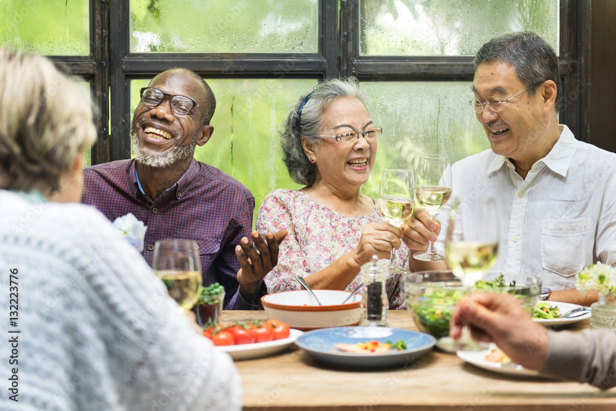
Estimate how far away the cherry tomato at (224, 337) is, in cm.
128.5
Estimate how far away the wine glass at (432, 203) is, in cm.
171.7
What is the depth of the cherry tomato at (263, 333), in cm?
132.1
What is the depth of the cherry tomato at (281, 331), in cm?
135.3
